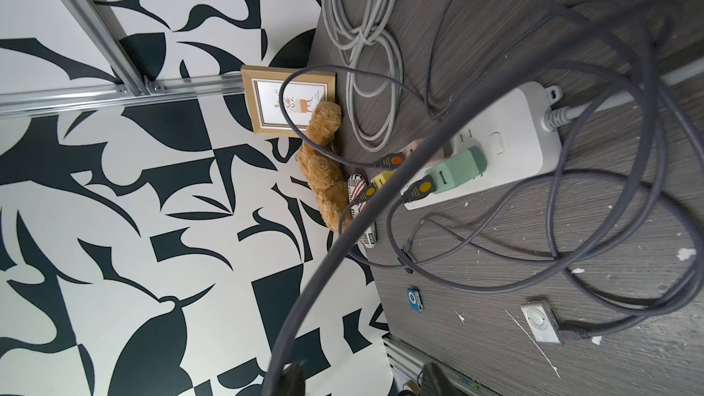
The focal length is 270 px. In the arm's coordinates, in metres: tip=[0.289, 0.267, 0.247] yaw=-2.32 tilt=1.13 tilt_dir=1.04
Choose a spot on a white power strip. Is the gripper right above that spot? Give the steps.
White power strip: pixel (522, 149)
Spot straight below the gripper: (699, 204)
Error right in the image ≈ -0.105 m
Error up in the image ≈ -0.002 m
Image right, in the arm's axes = (cos(yaw), sin(yaw)) = (cos(-2.32), sin(-2.32)) = (-0.681, -0.732)
Image up, in the arm's axes = (-sin(yaw), cos(yaw)) = (0.732, -0.681)
Move = error right × image right + error up × image up = -0.105 × (-0.681, -0.732) + (-0.002) × (0.732, -0.681) = (0.070, 0.078) m
Target = tip + move = (0.289, 0.267) + (0.070, 0.078) = (0.359, 0.345) m
Length of the move = √(0.070² + 0.078²) = 0.105 m
Lined up (within 0.02 m)? 0.105 ≥ 0.02, so no
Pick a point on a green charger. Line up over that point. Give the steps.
Green charger: pixel (464, 166)
Spot straight below the gripper: (699, 204)
Error right in the image ≈ -0.133 m
Error up in the image ≈ -0.024 m (measured parallel to the ground, though from here the point appears above the landing spot)
Image right, in the arm's axes = (cos(yaw), sin(yaw)) = (cos(-2.32), sin(-2.32)) = (-0.681, -0.732)
Image up, in the arm's axes = (-sin(yaw), cos(yaw)) = (0.732, -0.681)
Move = error right × image right + error up × image up = -0.133 × (-0.681, -0.732) + (-0.024) × (0.732, -0.681) = (0.073, 0.114) m
Target = tip + move = (0.289, 0.267) + (0.073, 0.114) = (0.362, 0.381) m
Length of the move = √(0.073² + 0.114²) = 0.135 m
Lined up already (within 0.02 m)? 0.135 ≥ 0.02, so no
